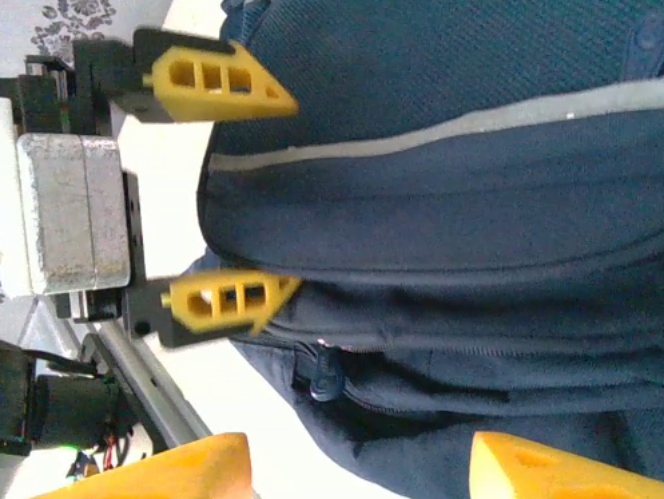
Distance from point (543, 175) to point (295, 463)? Answer in cm. Just the number. -> 22.9
Distance from point (583, 258) to point (107, 66)? Answer in cm. Just the number. -> 17.7
Distance from point (596, 434) to point (44, 432)? Answer in cm. Just the number. -> 41.6
Give the depth of point (295, 463) relative to the camera. Answer in cm. Just the number. -> 31.1
Point (44, 432) farther than point (596, 434) by? Answer in cm. Just the number. -> 25.7
Check whether the distance from the camera to point (543, 175) exceeds 7 cm. -> Yes.
